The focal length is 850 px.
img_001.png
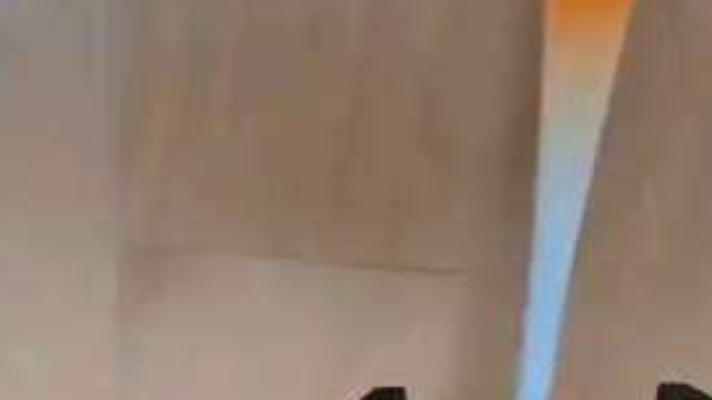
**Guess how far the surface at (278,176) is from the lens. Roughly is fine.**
Approx. 12 centimeters

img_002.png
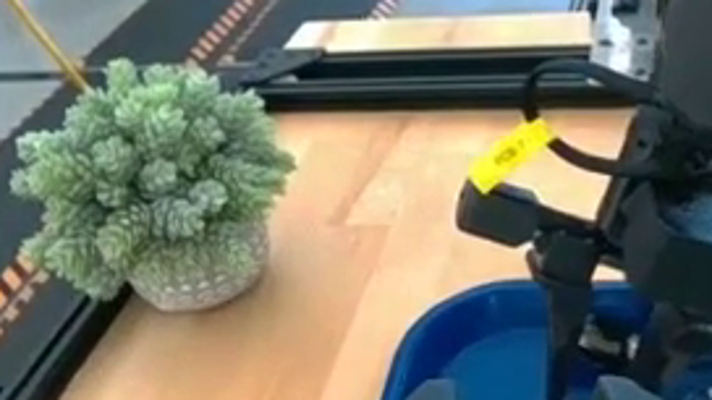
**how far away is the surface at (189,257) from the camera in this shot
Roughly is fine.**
Approx. 48 centimeters

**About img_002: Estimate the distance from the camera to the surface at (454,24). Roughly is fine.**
Approx. 82 centimeters

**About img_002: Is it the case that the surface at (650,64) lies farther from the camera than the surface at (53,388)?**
Yes

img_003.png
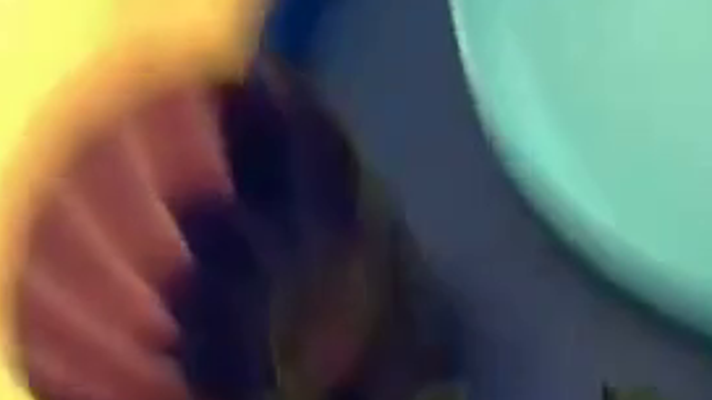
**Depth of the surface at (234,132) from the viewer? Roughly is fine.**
Approx. 19 centimeters

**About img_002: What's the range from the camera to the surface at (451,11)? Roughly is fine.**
Approx. 283 centimeters

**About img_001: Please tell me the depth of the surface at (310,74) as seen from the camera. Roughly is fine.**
Approx. 12 centimeters

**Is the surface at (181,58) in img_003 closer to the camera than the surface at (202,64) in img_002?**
Yes

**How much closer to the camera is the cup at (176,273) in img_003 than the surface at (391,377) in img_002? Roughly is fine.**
26 centimeters

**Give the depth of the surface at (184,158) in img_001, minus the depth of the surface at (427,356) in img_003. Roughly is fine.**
-13 centimeters

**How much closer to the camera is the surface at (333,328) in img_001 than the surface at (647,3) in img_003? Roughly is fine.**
14 centimeters

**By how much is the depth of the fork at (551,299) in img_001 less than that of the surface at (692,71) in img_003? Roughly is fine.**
13 centimeters

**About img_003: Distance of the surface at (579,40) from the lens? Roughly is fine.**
Approx. 27 centimeters

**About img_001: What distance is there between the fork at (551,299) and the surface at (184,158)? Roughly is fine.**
Approx. 6 centimeters

